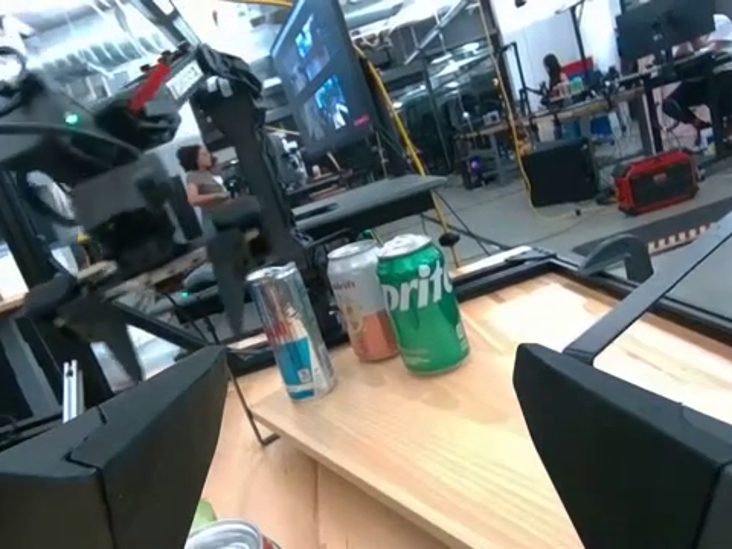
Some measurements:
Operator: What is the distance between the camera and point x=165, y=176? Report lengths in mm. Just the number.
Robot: 355
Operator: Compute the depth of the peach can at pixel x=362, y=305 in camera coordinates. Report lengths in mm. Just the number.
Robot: 520
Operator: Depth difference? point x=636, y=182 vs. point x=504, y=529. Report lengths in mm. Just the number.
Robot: 3248
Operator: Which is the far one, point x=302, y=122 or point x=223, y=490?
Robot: point x=302, y=122
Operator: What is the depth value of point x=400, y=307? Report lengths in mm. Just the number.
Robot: 458
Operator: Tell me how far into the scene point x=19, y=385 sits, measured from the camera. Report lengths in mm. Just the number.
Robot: 2289
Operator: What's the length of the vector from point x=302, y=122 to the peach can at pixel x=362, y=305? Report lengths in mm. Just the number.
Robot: 1057
